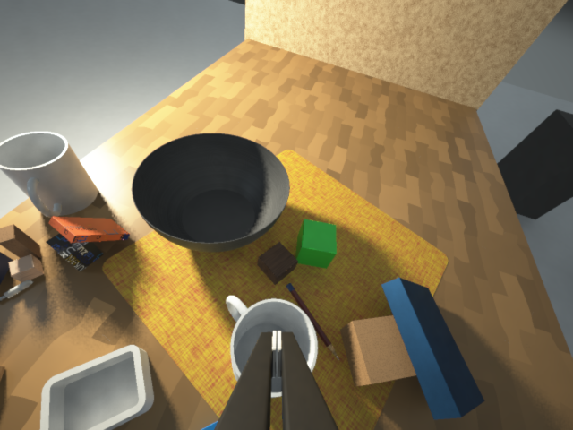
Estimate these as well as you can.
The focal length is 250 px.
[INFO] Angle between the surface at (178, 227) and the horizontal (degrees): 46°
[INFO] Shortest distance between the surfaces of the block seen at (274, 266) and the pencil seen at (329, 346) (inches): 0.5 in
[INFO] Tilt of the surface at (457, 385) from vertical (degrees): 56°
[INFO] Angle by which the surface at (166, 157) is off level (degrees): 75°
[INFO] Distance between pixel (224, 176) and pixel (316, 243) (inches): 9.4 in
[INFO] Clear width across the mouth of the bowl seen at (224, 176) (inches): 9.3 in
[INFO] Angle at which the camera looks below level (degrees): 52°
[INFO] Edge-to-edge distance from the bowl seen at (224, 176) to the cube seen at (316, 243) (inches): 1.7 in
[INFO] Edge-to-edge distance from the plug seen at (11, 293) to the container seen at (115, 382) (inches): 5.8 in
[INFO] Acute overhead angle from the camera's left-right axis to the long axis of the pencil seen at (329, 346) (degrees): 56°
